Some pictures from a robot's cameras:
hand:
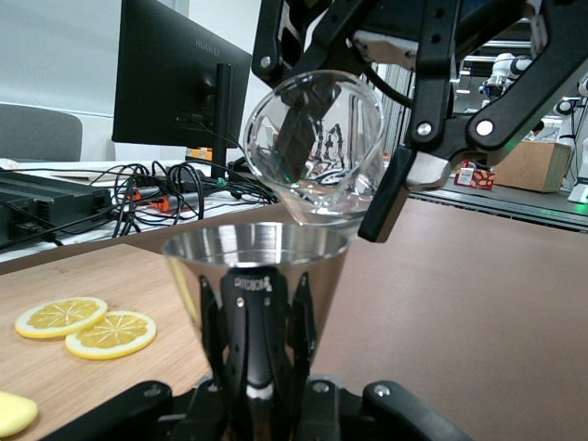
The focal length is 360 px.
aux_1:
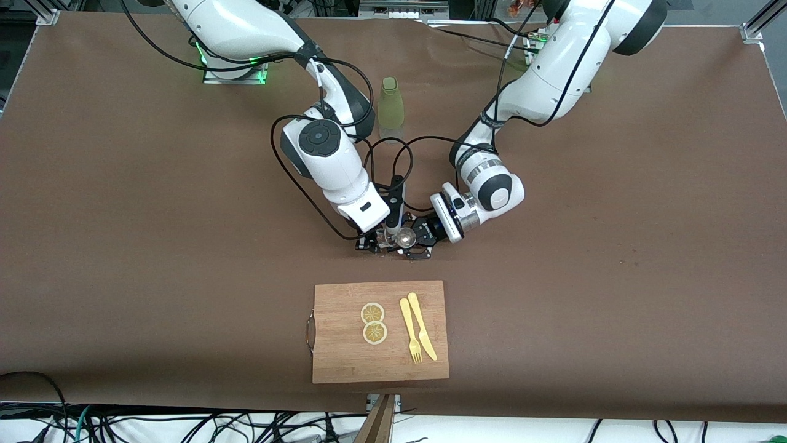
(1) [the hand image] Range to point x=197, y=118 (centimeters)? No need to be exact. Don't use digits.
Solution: One hundred one centimetres
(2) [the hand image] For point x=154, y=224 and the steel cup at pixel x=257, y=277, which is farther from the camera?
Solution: Point x=154, y=224
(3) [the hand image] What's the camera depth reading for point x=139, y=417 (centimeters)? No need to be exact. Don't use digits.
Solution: Ten centimetres
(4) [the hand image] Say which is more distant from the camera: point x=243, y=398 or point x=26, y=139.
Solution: Point x=26, y=139
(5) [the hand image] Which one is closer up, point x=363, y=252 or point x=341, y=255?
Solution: Point x=341, y=255
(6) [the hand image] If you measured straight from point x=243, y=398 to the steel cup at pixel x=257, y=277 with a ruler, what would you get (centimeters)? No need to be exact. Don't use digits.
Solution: Three centimetres
